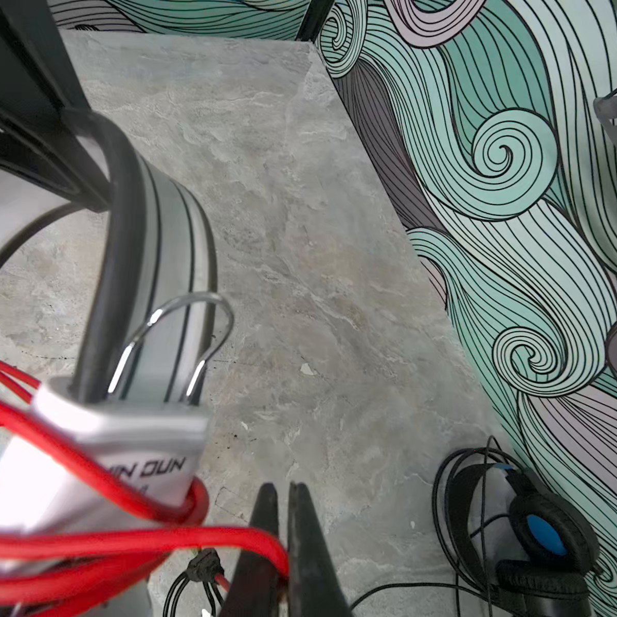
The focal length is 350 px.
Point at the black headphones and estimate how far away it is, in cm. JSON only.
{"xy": [541, 587], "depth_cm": 44.1}
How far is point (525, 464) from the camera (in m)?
0.608
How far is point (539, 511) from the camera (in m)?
0.498
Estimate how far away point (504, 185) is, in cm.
52.9
